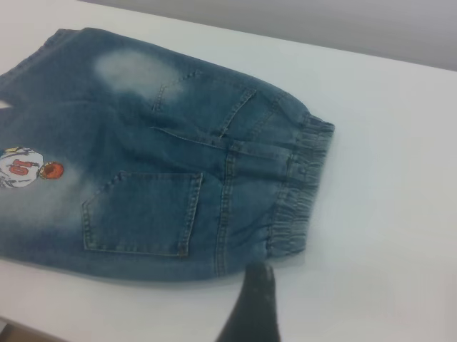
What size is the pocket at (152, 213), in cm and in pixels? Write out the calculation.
Actual size ≈ 12.8 cm
Edges: (82, 212), (194, 215)
Size in the image = sqrt((194 - 82)^2 + (215 - 212)^2) = 112 px
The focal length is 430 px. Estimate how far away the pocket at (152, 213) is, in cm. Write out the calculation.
Distance from the camera = focal length * actual size / size in the image = 430 * 12.8 / 112 = 49.1 cm
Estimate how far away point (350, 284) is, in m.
0.450
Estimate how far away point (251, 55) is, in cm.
72.9
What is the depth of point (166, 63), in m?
0.683
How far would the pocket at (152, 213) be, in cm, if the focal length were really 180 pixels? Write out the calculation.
Distance from the camera = focal length * actual size / size in the image = 180 * 12.8 / 112 = 20.6 cm
